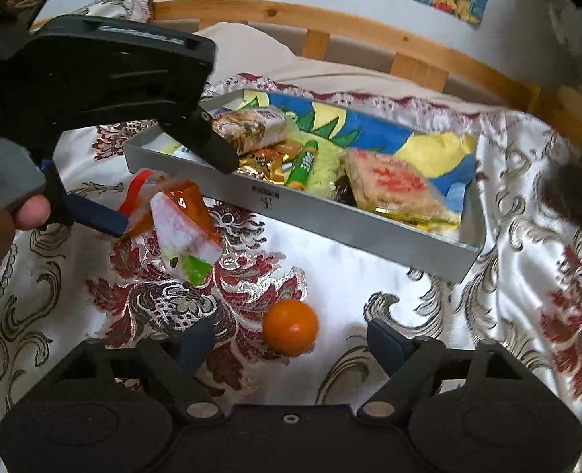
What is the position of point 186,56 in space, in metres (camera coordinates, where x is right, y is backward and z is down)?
(-0.037, -0.089, -0.065)

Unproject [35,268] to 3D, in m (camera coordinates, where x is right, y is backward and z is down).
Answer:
(-0.202, -0.172, 0.022)

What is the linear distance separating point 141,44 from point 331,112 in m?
0.37

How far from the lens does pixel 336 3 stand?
516 mm

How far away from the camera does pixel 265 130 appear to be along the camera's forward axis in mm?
286

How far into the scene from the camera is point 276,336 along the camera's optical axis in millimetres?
164

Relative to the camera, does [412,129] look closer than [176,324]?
No

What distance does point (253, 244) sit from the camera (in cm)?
22.1

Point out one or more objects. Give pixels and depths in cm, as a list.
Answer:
- mandarin orange [290, 326]: 16.4 cm

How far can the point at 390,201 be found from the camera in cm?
21.8

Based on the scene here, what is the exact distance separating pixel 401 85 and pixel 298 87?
19.5 cm

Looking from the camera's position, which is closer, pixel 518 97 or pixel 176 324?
pixel 176 324

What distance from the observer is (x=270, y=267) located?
0.21 metres

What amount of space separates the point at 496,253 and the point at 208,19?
2.355 ft

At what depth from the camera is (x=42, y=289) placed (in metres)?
0.16

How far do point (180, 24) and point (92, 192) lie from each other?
57.5 centimetres

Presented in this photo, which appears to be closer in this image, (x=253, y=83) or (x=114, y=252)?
(x=114, y=252)

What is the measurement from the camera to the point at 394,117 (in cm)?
44.4
